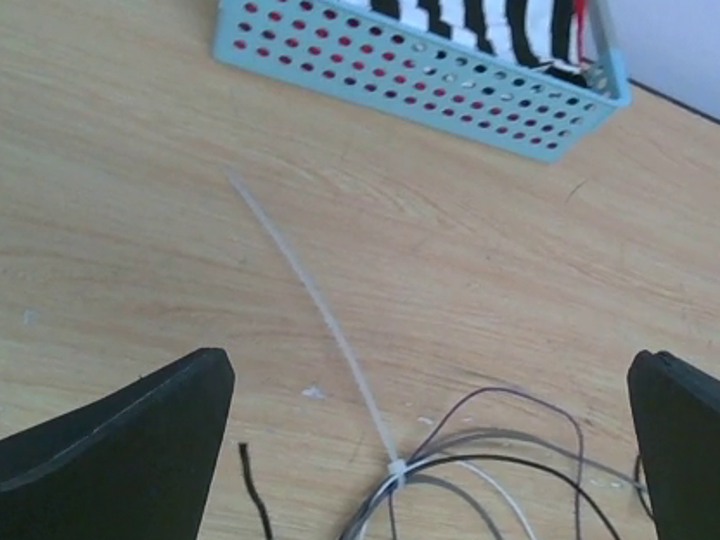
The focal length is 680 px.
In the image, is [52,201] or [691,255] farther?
[691,255]

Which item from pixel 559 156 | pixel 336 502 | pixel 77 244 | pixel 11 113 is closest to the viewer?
pixel 336 502

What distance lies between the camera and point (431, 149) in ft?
1.60

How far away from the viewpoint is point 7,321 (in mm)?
331

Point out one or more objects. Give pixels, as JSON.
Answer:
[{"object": "wires", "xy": [466, 495]}]

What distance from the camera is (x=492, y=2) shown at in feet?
1.68

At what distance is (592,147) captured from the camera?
56.1 cm

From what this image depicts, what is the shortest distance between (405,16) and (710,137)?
0.38 meters

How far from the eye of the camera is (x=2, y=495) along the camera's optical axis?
2.96 inches

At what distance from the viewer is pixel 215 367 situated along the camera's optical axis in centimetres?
14.4

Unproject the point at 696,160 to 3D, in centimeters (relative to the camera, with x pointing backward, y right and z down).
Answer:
(-61.2, 31.6, -10.4)

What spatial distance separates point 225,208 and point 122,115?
82 mm

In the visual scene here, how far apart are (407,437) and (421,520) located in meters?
0.04

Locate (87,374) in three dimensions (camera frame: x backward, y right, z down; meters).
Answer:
(-0.331, -0.128, 0.050)

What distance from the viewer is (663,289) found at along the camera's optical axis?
50.6 cm

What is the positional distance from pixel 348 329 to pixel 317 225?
71 millimetres

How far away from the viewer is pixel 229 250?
391mm

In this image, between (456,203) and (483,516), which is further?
(456,203)
